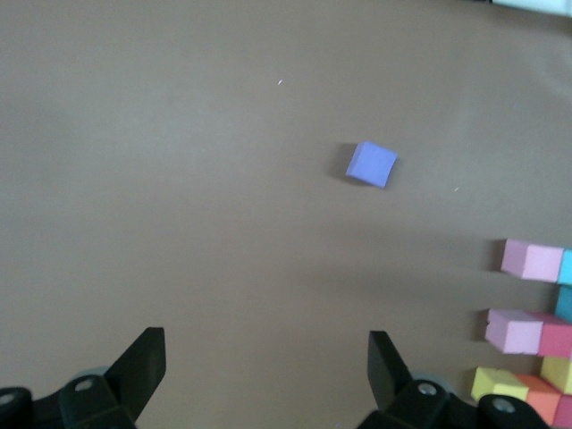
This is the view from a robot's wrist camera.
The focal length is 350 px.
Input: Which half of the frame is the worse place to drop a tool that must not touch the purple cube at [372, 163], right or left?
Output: Right.
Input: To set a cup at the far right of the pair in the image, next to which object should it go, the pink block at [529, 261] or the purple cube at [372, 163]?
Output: The pink block.
